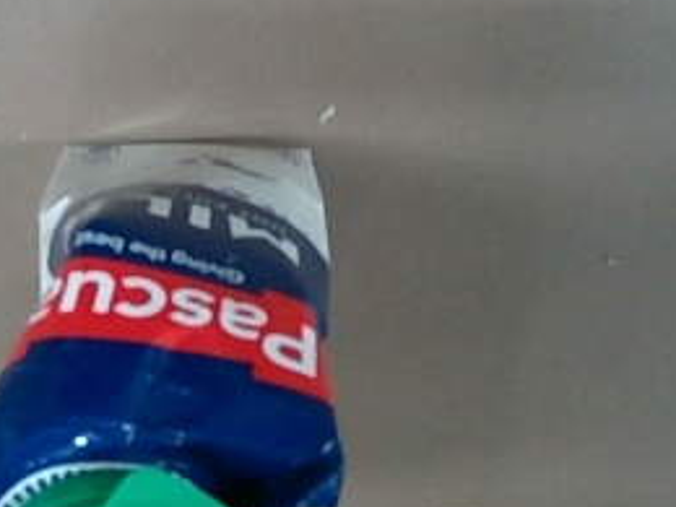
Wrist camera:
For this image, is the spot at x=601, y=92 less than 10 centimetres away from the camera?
No
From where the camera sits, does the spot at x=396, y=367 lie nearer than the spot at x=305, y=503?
No
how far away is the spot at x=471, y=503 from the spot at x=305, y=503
22.6 centimetres
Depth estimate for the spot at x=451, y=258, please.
32.5 centimetres
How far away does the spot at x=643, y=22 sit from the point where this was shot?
31.1 centimetres
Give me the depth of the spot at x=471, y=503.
35.4 centimetres
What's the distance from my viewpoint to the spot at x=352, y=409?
33.6 centimetres
